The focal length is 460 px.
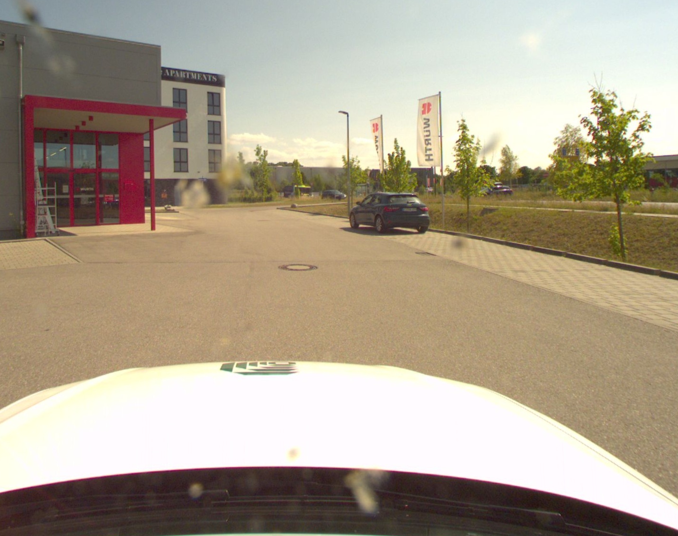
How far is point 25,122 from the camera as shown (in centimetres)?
1195

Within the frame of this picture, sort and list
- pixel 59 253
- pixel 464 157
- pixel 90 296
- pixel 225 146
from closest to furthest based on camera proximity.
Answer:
pixel 90 296
pixel 59 253
pixel 464 157
pixel 225 146

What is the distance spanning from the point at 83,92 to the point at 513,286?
1373 centimetres

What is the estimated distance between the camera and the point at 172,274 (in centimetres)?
799

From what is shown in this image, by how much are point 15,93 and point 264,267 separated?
10408 mm

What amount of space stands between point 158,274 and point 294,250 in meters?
3.93

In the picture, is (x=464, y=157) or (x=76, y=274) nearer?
(x=76, y=274)

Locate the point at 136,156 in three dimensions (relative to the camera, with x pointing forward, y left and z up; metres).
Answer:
(18.73, 8.92, 4.70)

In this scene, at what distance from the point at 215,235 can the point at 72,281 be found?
24.9 feet

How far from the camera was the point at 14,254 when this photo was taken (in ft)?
32.5

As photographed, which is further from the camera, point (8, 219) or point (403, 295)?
point (8, 219)

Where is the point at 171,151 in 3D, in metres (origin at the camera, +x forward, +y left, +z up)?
(45.01, 17.53, 11.76)

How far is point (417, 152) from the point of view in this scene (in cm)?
2685

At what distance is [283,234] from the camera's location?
1511cm

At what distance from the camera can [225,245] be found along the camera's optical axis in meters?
12.0

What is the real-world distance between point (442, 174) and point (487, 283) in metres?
19.0

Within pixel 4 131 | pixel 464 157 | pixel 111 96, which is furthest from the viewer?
pixel 464 157

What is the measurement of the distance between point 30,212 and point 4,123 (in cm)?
285

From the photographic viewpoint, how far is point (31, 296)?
610cm

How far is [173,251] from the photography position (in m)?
10.7

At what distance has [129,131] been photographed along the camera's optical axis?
59.4 feet

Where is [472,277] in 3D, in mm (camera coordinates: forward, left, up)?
(8470, -2141, -102)

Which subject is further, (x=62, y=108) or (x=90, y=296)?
(x=62, y=108)
